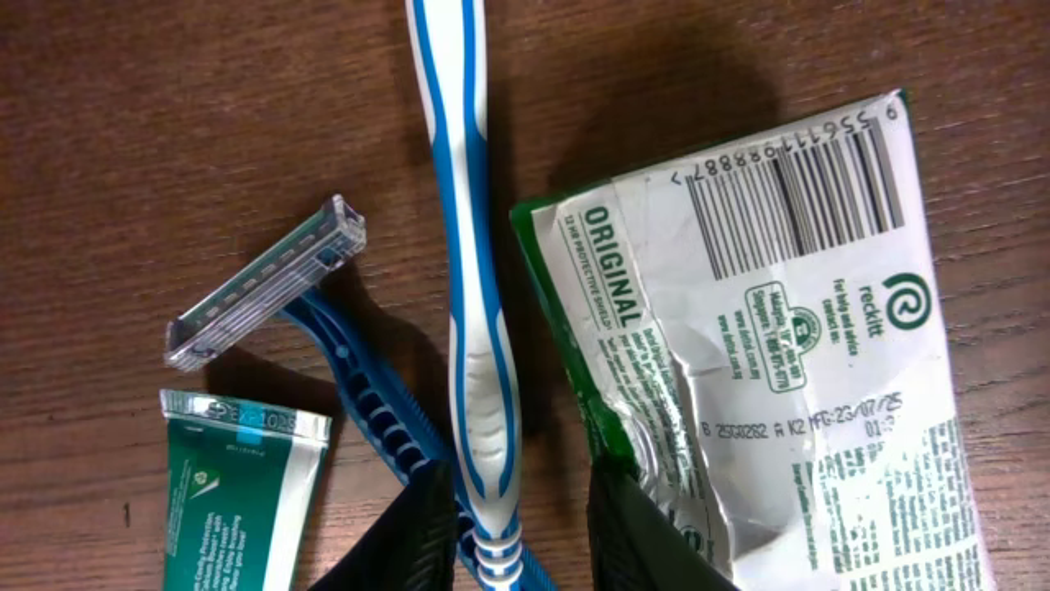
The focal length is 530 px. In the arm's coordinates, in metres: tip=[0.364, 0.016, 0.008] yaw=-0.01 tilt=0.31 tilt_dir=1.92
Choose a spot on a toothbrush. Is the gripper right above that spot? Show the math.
Toothbrush: at (479, 343)
Spot straight below the gripper: (522, 484)
Offset right in the picture ≈ -0.008 m
Offset up in the picture ≈ 0.026 m
Picture right, in the arm's axes = (cos(yaw), sin(yaw)) = (cos(-0.01), sin(-0.01)) = (1.000, -0.010)
Picture up, in the arm's axes = (-sin(yaw), cos(yaw)) = (0.010, 1.000)
Move = offset right * picture right + offset up * picture up = -0.008 * (1.000, -0.010) + 0.026 * (0.010, 1.000) = (-0.008, 0.026) m
New position = tip + move = (0.364, 0.016) + (-0.008, 0.026) = (0.356, 0.042) m
Distance to move = sqrt((-0.008)^2 + 0.026^2) = 0.027 m
Lined up (within 0.02 m)? 0.027 >= 0.02, so no
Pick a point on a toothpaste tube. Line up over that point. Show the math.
Toothpaste tube: at (246, 445)
Spot straight below the gripper: (522, 484)
Offset right in the picture ≈ -0.060 m
Offset up in the picture ≈ -0.001 m
Picture right, in the arm's axes = (cos(yaw), sin(yaw)) = (cos(-0.01), sin(-0.01)) = (1.000, -0.010)
Picture up, in the arm's axes = (-sin(yaw), cos(yaw)) = (0.010, 1.000)
Move = offset right * picture right + offset up * picture up = -0.060 * (1.000, -0.010) + (-0.001) * (0.010, 1.000) = (-0.060, 0.000) m
New position = tip + move = (0.364, 0.016) + (-0.060, 0.000) = (0.304, 0.016) m
Distance to move = sqrt((-0.060)^2 + 0.000^2) = 0.060 m
Already lined up (within 0.02 m)? 0.060 >= 0.02, so no
